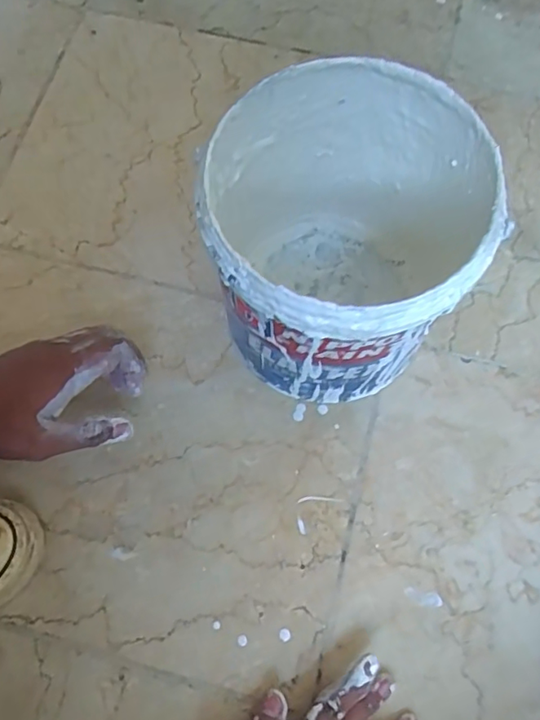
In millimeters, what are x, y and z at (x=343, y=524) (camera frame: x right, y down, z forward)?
(58, 130, 447)

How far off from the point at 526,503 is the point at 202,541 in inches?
10.15

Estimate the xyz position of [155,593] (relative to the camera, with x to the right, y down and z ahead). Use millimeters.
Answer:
(-88, 179, 434)

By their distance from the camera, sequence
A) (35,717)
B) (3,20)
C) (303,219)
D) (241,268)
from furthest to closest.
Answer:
(3,20), (303,219), (35,717), (241,268)

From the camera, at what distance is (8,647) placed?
422 mm

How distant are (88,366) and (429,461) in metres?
0.277

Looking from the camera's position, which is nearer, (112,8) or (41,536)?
(41,536)

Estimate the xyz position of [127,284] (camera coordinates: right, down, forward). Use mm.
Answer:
(-131, -69, 518)

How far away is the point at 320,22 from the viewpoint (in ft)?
2.014

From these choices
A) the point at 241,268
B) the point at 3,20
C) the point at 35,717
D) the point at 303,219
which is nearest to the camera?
the point at 241,268

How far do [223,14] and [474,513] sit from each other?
0.567 metres

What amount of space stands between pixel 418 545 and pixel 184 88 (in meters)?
0.491

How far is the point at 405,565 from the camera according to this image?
438 millimetres

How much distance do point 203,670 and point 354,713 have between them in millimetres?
111

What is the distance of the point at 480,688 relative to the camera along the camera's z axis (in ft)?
1.334

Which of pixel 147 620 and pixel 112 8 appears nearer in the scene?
pixel 147 620

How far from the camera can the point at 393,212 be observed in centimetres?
49.9

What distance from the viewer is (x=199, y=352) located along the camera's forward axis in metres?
0.493

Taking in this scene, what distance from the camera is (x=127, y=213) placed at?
0.540 m

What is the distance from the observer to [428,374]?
0.485m

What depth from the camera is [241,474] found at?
1.512 feet

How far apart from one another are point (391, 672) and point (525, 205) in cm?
42.4

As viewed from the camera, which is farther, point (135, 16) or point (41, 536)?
point (135, 16)
